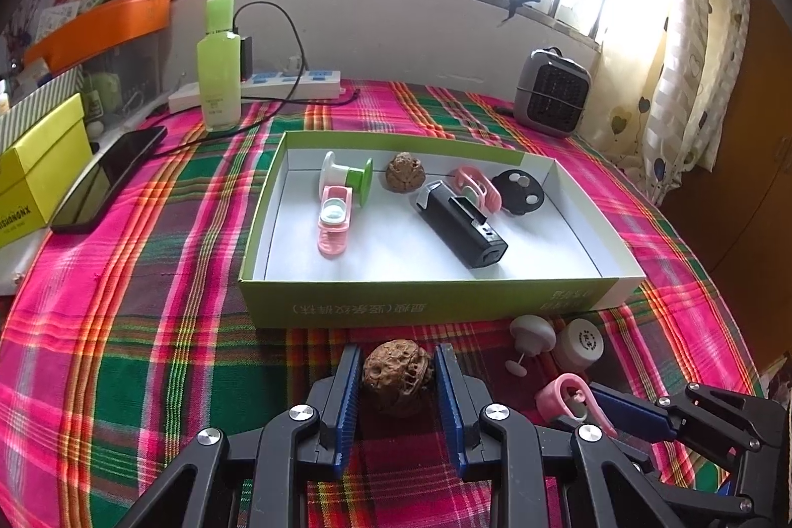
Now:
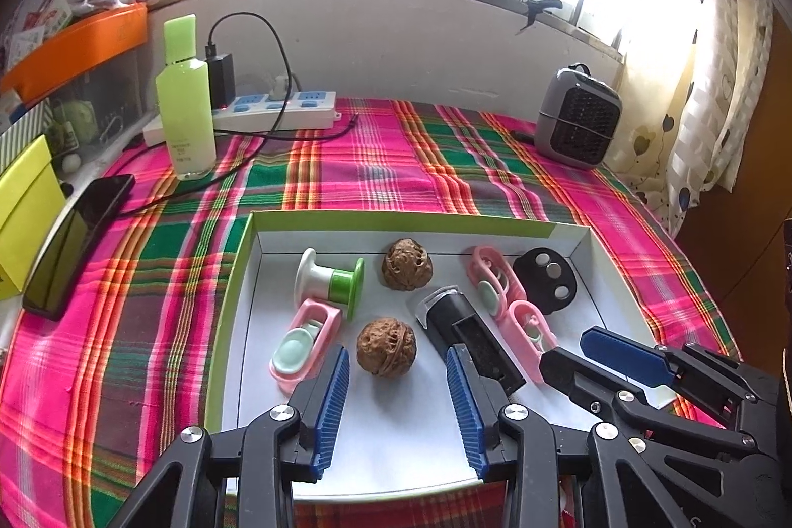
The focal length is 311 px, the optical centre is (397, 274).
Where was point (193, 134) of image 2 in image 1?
[226, 91]
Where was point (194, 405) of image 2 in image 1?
[226, 264]
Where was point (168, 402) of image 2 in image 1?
[201, 268]
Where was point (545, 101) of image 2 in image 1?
[521, 78]
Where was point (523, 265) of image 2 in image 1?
[499, 180]
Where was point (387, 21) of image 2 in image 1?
[384, 15]
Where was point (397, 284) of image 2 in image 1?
[398, 182]
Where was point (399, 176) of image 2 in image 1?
[396, 127]
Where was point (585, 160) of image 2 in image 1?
[559, 128]
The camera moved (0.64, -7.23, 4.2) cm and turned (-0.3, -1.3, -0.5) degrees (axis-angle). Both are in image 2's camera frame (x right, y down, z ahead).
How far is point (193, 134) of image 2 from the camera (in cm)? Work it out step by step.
Same point in image 1: (226, 91)
Lens distortion: too large to triangulate
Depth by eye ≈ 20.9 cm
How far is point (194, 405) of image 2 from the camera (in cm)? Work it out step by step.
Same point in image 1: (226, 264)
Lens distortion: too large to triangulate
Depth by eye ≈ 12.2 cm
